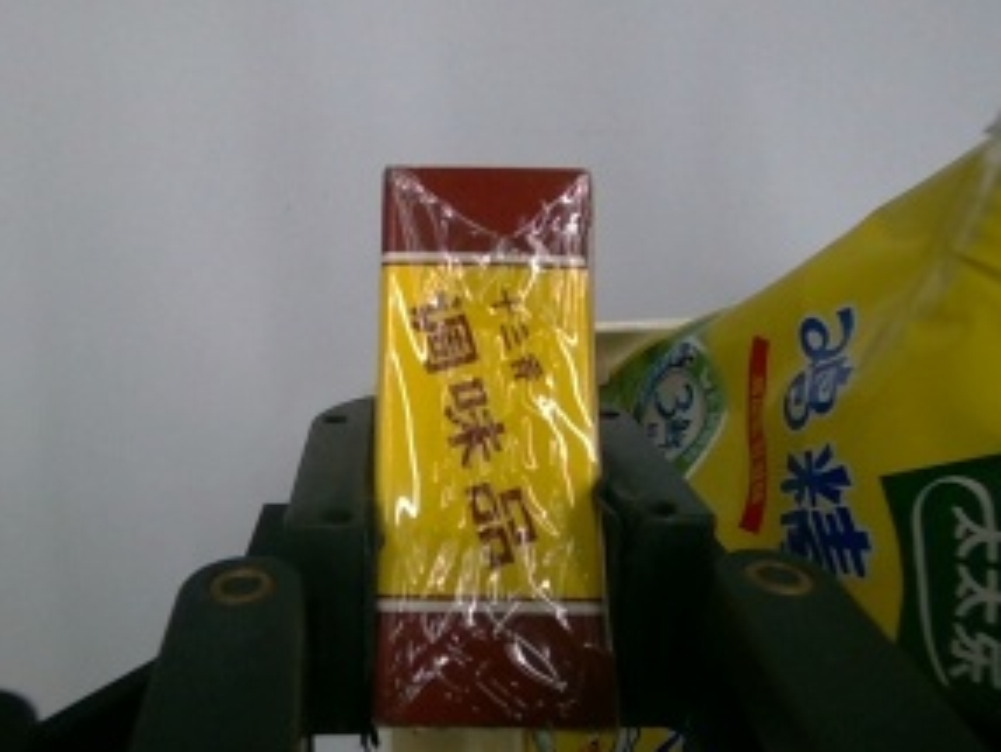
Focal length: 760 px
> How wide does the hand have to open to take the yellow seasoning pouch at <491, 641>?
[1] 1.0 inches
[2] 1.9 inches
[3] 3.7 inches
1
> Guess the length of the yellow seasoning pouch at <491, 641>.
[1] 0.4 inches
[2] 2.5 inches
[3] 1.3 inches
[4] 0.7 inches
2
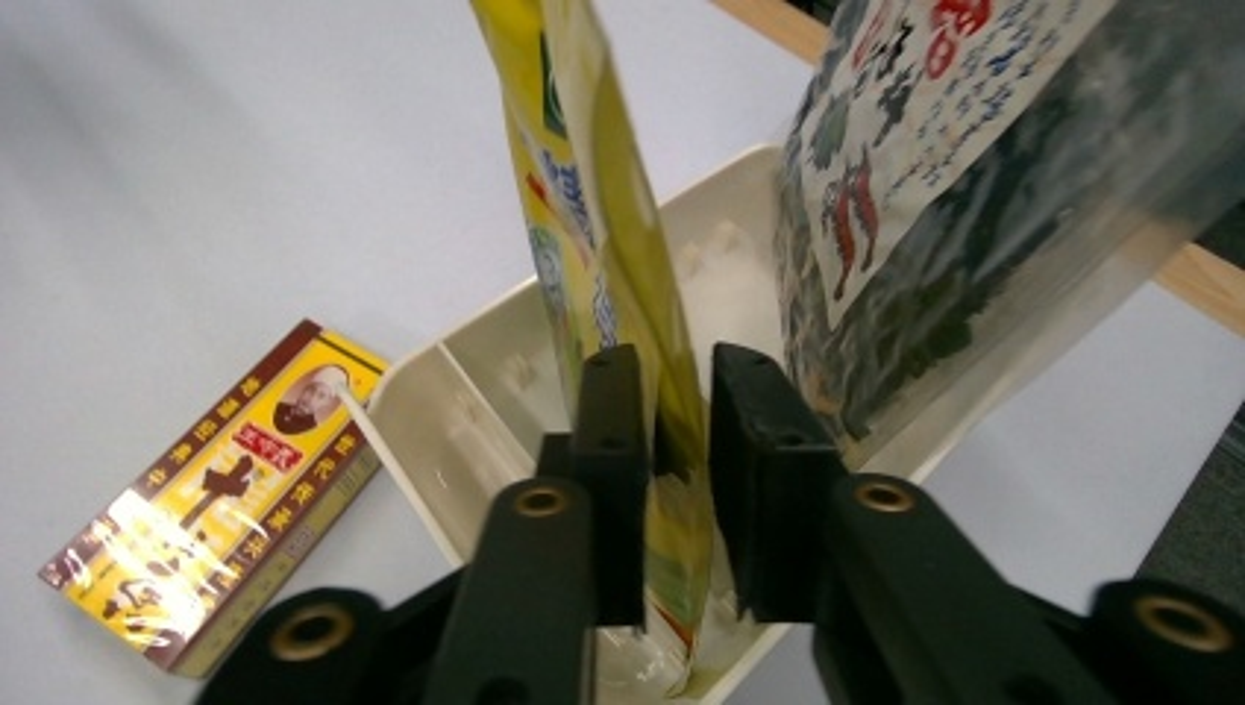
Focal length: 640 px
> How wide does the hand have to open to take the box at <183, 556>?
[1] 4.9 inches
[2] 2.5 inches
[3] 1.2 inches
2
